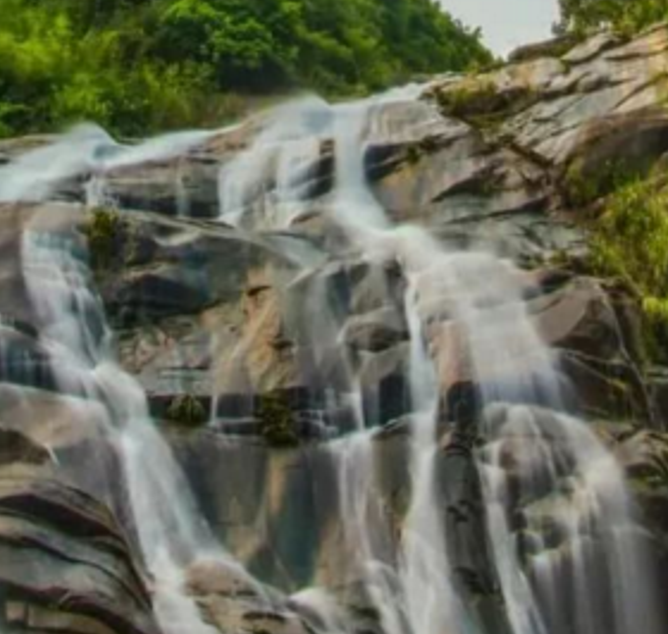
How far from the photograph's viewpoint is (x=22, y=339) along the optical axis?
1253 centimetres

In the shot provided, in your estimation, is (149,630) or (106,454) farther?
(106,454)

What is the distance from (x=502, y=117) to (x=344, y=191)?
3.25 meters

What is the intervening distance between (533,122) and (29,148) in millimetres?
7839

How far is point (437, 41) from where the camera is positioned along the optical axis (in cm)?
4341

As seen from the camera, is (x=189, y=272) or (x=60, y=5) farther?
(x=60, y=5)

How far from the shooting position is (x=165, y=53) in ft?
93.9

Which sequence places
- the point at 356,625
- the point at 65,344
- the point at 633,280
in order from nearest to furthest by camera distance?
the point at 356,625 → the point at 65,344 → the point at 633,280

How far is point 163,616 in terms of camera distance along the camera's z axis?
10010 millimetres

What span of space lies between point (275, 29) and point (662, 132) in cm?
1333

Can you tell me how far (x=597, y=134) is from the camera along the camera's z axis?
1862 centimetres

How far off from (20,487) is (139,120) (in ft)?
58.2

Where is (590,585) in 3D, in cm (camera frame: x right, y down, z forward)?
(220, 229, 1164)

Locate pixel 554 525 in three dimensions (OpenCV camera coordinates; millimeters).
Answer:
(1967, 1843, 11990)

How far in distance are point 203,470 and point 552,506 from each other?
3206mm

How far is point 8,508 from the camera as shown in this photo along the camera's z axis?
30.4 ft

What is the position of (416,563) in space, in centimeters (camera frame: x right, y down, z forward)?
(71, 213, 1165)

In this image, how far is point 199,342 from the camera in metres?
13.7

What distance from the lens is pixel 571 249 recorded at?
16715mm

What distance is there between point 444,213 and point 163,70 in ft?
38.9

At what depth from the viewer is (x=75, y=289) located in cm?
1391

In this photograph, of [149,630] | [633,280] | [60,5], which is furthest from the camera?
[60,5]
